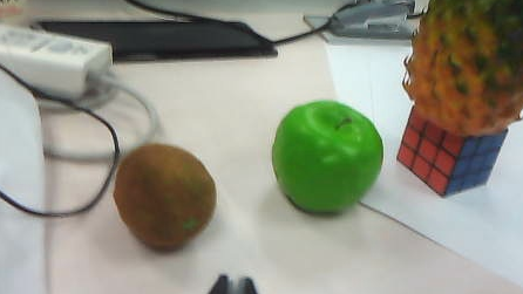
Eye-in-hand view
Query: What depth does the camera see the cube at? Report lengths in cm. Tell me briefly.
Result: Around 42.3cm.
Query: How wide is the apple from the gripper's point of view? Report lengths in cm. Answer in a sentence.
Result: It measures about 7.8cm.
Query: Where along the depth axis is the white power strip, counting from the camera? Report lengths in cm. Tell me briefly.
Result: Roughly 43.4cm from the viewpoint.
